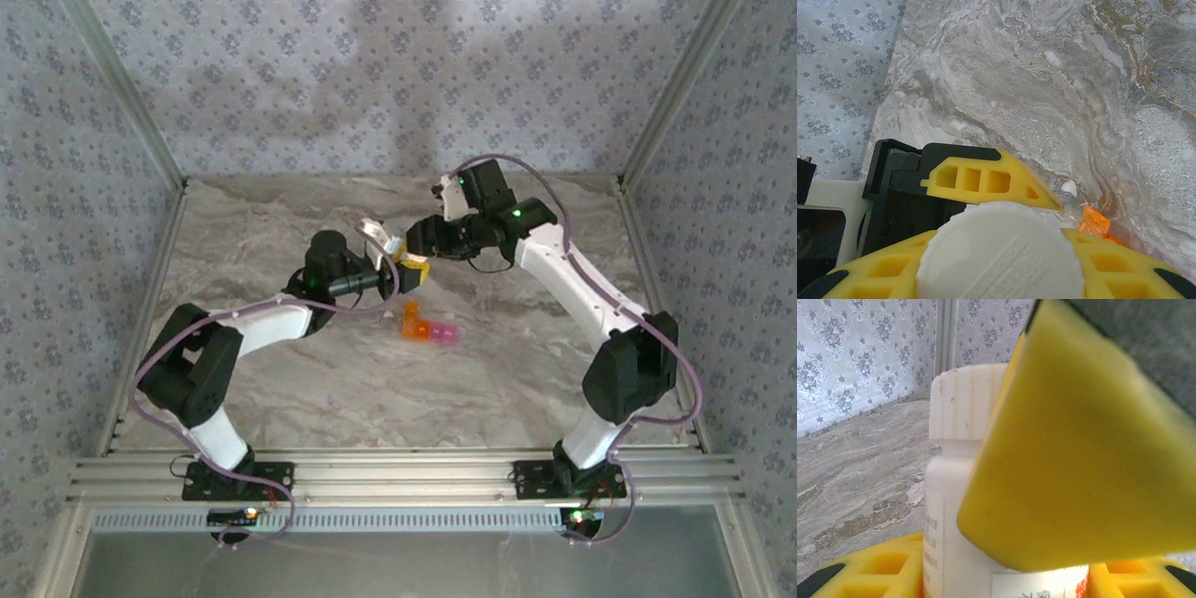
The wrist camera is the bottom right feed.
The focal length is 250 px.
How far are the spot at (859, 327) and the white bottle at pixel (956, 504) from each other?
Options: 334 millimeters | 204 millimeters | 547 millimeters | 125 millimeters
547 millimeters
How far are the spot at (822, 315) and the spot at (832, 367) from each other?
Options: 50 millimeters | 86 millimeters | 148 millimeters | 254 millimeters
86 millimeters
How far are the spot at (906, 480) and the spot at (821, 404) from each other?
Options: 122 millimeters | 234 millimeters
234 millimeters
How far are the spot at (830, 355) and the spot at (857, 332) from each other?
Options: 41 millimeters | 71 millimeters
71 millimeters
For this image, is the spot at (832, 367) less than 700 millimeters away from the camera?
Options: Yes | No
Yes
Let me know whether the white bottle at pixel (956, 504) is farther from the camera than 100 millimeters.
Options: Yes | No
No
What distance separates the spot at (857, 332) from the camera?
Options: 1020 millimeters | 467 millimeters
467 millimeters
